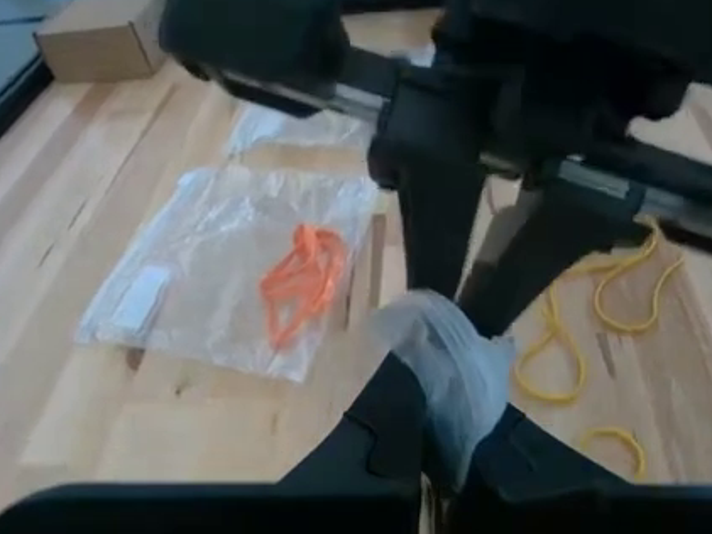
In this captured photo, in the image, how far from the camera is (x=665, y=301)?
0.29m

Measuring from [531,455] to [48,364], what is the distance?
1.057 ft

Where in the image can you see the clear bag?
(447,359)

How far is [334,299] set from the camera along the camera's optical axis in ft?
1.05

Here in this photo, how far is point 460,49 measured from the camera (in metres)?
0.13

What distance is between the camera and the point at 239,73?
129 mm

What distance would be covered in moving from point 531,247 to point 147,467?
0.22m

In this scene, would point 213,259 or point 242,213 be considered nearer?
point 213,259

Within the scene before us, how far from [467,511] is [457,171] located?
83 millimetres

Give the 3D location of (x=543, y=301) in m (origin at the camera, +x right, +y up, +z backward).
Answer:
(0.104, -0.019, -0.301)

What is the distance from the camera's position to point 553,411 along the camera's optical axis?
10.12 inches

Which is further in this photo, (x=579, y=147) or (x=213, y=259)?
(x=213, y=259)

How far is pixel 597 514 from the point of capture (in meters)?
0.04

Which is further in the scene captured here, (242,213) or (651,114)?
(242,213)

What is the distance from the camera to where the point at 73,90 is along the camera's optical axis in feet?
1.80

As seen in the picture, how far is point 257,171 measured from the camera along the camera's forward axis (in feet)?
1.35

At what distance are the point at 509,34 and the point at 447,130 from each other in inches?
0.97

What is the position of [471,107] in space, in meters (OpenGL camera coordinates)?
(0.028, 0.038, -0.132)
